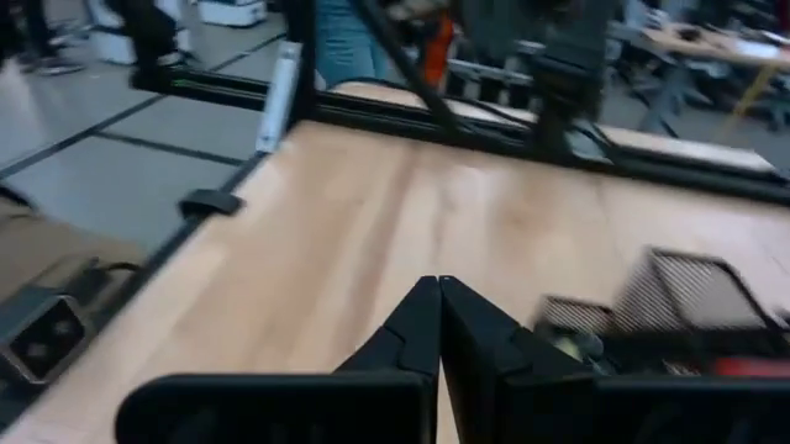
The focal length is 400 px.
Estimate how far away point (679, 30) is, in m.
1.888
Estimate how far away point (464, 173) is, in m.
0.509
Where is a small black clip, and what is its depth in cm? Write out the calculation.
Pixel: (204, 202)
Endpoints: (179, 204), (242, 200)
Apparent size = √((242 - 179)² + (204 - 200)²) = 63 px
True size ≈ 6.1 cm
Distance = focal length × true size / apparent size = 400 × 6.1 / 63 = 38.7 cm
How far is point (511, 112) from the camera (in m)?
0.626
